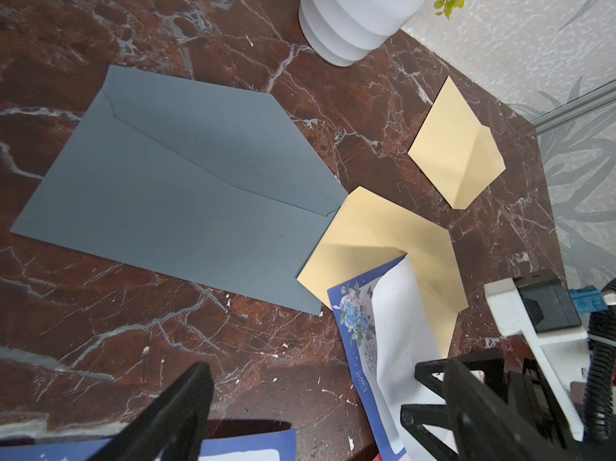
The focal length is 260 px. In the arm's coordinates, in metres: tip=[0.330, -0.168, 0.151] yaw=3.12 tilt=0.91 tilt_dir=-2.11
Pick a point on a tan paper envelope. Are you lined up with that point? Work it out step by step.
Tan paper envelope: pixel (380, 233)
Where the gripper would land if it went straight down: (235, 340)
Offset right in the picture ≈ 0.158 m
Offset up in the picture ≈ 0.102 m
Picture right, in the arm's axes = (cos(yaw), sin(yaw)) = (cos(3.12), sin(3.12)) = (-1.000, 0.022)
Picture up, in the arm's axes = (-sin(yaw), cos(yaw)) = (-0.022, -1.000)
Move = offset right × picture right + offset up × picture up = 0.158 × (-1.000, 0.022) + 0.102 × (-0.022, -1.000) = (-0.160, -0.099) m
Goal = tip + move = (0.330, -0.168) + (-0.160, -0.099) = (0.170, -0.267) m
Length of the move = √((-0.160)² + (-0.099)²) = 0.188 m
Lined up (within 0.02 m)? 0.188 ≥ 0.02, so no
